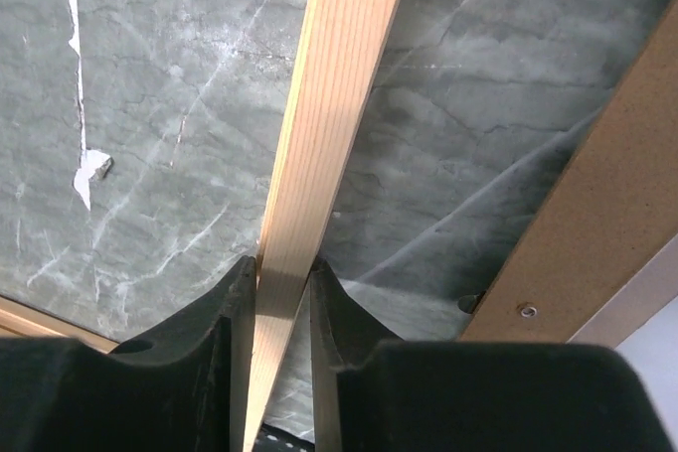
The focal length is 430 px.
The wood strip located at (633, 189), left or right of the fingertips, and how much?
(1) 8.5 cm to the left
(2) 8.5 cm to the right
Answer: 2
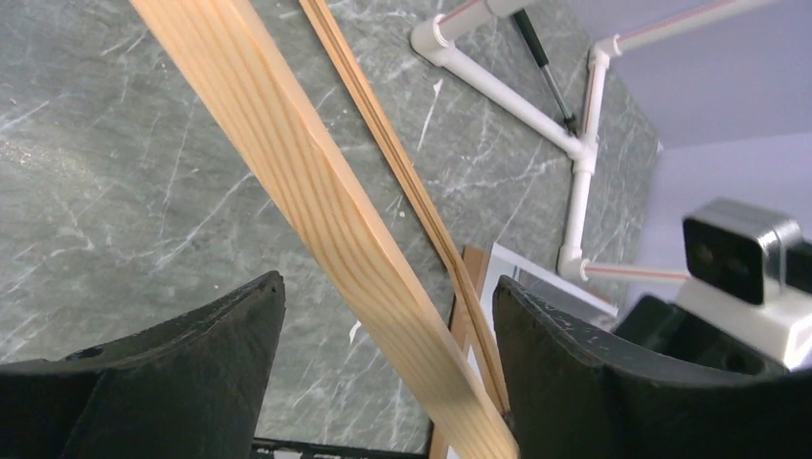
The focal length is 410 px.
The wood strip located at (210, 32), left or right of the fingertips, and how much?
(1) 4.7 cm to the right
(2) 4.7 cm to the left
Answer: 2
